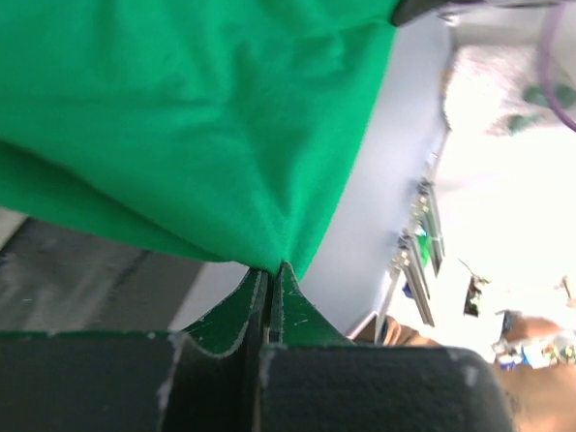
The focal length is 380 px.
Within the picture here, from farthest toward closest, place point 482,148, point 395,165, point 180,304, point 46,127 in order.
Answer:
1. point 482,148
2. point 395,165
3. point 180,304
4. point 46,127

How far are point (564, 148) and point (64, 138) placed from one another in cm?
84.0

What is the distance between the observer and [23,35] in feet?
0.535

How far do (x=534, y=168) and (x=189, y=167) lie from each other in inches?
31.31

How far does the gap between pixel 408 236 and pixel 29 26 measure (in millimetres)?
621

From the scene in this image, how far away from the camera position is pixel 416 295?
82.8 centimetres

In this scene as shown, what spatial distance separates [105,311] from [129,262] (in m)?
0.032

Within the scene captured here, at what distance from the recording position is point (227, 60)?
0.206 metres

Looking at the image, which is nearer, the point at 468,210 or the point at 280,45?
the point at 280,45

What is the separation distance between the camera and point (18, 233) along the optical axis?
0.187m

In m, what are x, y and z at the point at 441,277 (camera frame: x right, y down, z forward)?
(0.370, 0.148, 0.903)

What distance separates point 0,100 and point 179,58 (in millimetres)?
81

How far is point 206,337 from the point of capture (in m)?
0.075

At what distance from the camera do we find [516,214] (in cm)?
80.8

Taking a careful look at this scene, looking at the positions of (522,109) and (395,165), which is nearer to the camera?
(395,165)

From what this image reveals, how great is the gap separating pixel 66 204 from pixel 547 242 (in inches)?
36.76

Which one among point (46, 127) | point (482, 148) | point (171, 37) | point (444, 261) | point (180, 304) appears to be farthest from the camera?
point (444, 261)

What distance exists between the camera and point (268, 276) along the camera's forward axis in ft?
0.404

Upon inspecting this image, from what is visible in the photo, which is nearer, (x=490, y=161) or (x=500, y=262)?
(x=490, y=161)

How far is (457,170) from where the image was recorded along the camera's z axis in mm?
811

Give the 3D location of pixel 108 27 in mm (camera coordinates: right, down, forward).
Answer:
(-84, -88, 178)

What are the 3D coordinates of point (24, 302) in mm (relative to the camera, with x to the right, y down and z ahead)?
(-135, 45, 192)

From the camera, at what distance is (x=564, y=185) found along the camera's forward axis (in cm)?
74.8
